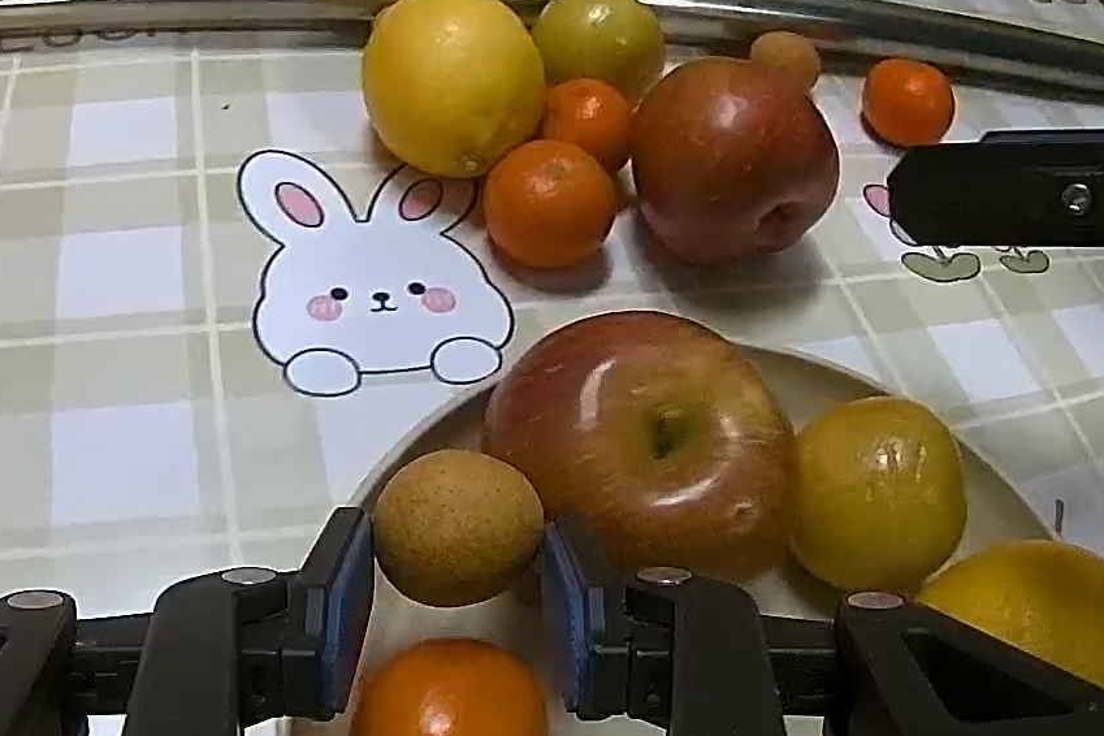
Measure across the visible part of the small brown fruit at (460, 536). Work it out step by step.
Actual size ≈ 2.3 cm
Edge pixels: (446, 450), (472, 604)
Apparent size = √((472 - 446)² + (604 - 450)²) = 156 px
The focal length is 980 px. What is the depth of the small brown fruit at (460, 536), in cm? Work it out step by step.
Distance from the camera = focal length × actual size / apparent size = 980 × 2.3 / 156 = 14.4 cm
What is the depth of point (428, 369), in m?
0.261
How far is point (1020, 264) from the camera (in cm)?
33.5
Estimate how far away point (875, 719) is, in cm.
7.4
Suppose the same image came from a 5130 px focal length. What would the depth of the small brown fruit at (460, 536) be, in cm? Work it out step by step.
Distance from the camera = focal length × actual size / apparent size = 5130 × 2.3 / 156 = 75.6 cm
